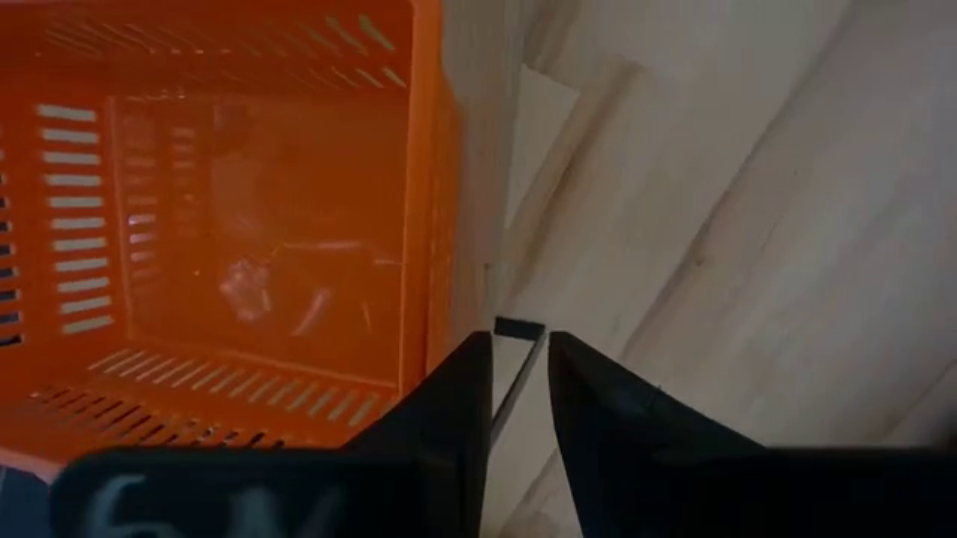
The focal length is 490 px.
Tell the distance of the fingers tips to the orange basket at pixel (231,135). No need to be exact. 8 inches
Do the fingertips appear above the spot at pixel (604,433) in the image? yes
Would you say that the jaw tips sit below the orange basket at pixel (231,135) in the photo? yes
